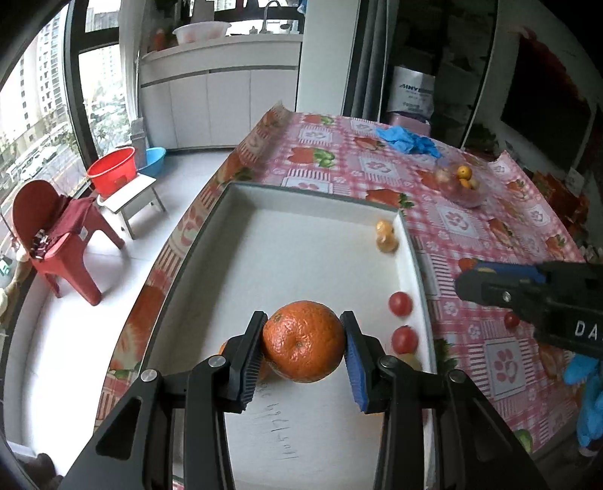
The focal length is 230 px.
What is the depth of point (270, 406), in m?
0.147
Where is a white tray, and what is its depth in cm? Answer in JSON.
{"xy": [268, 247], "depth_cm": 24.8}
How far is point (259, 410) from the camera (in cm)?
14.4
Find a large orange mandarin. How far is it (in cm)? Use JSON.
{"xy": [304, 337], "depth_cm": 9.4}
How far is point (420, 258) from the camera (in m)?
0.265
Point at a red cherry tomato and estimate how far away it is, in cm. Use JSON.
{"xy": [400, 303], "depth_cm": 20.0}
